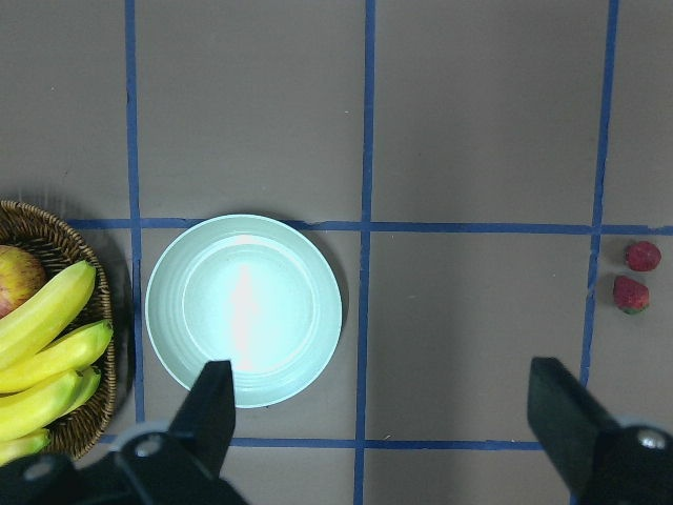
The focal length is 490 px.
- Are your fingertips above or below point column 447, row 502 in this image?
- The fingertips appear above point column 447, row 502 in the image.
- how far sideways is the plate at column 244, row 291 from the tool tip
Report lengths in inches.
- The lateral move that lines the hand up with the plate at column 244, row 291 is 4.9 inches left.
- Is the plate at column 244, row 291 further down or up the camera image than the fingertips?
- The plate at column 244, row 291 is further up in the camera image.
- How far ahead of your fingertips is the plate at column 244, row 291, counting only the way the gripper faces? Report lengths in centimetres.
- Only counting the approach direction, the plate at column 244, row 291 is forward of the fingertip plane by 34.3 centimetres.
